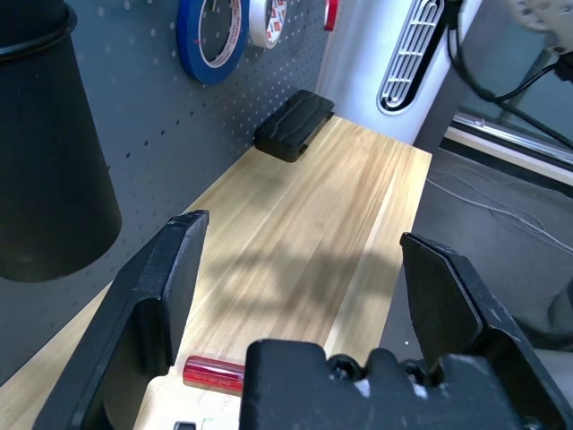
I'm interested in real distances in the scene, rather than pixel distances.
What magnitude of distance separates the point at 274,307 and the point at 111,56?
11.41 inches

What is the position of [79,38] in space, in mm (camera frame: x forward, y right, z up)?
(239, -138, 121)

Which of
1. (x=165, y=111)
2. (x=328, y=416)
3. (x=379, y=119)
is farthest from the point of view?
(x=379, y=119)

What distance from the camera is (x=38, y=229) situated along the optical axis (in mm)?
149

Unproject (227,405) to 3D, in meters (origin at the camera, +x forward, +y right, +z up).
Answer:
(0.324, -0.050, -0.173)

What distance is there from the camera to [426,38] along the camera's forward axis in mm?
924

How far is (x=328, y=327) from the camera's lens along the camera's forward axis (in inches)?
15.53

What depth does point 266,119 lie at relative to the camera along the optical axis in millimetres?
623

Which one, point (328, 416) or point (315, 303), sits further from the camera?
point (315, 303)

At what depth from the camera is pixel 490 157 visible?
6.060 ft

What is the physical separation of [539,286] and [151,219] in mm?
1495

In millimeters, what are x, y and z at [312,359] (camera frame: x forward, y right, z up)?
(64, 5, -26)

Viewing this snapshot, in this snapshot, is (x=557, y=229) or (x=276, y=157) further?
(x=557, y=229)

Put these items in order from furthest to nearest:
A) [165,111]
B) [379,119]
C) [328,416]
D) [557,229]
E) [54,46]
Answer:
1. [557,229]
2. [379,119]
3. [165,111]
4. [54,46]
5. [328,416]

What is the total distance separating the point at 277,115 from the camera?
642mm

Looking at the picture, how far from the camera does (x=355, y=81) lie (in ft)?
3.318

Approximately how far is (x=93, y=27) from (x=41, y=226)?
16.9cm

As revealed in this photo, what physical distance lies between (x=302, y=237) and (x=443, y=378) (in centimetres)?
42.6

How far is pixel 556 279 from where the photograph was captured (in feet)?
4.512

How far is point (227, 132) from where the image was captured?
1.633ft

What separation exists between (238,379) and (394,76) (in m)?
0.933

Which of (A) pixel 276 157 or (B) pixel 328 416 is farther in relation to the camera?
(A) pixel 276 157

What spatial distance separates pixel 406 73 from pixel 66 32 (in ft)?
3.386
